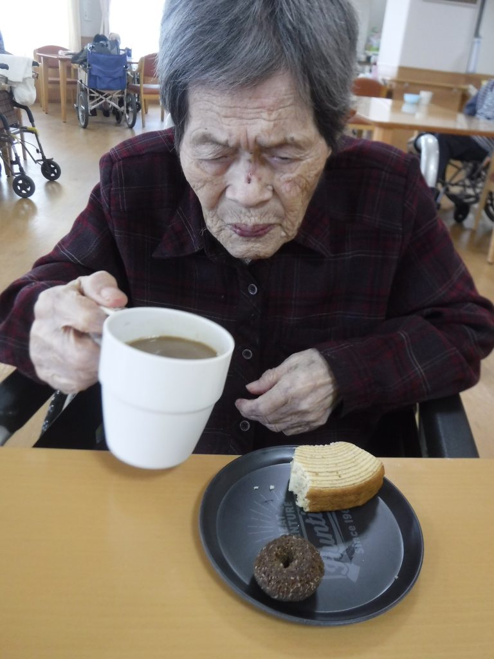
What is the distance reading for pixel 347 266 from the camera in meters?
1.04

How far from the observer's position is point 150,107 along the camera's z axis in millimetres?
9617

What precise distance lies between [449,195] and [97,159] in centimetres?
351

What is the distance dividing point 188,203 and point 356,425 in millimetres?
540

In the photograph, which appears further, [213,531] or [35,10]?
[35,10]

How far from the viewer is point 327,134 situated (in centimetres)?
85

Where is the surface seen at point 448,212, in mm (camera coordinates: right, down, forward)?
(1832, -1066, 4934)

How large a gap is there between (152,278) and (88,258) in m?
0.12

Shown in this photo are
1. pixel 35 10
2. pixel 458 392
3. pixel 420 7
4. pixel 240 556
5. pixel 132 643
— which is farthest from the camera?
pixel 35 10

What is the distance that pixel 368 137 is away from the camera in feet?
15.3

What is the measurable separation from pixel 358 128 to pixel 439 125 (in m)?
0.69

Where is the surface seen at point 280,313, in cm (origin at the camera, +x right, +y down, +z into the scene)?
(6, -3, 103)

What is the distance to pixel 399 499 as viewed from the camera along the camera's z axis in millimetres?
680

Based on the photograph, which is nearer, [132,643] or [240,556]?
[132,643]

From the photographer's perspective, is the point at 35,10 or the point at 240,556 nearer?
the point at 240,556

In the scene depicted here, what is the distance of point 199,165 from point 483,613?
0.68 m

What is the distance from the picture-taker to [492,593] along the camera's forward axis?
0.57 meters

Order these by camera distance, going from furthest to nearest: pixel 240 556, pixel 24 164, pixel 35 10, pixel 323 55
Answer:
pixel 35 10
pixel 24 164
pixel 323 55
pixel 240 556

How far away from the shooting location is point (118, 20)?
30.9 ft

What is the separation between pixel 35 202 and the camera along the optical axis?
432cm

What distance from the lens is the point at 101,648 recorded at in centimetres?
48

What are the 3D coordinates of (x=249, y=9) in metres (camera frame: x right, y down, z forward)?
(0.00, -0.42, 0.71)

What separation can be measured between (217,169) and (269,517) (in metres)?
0.50
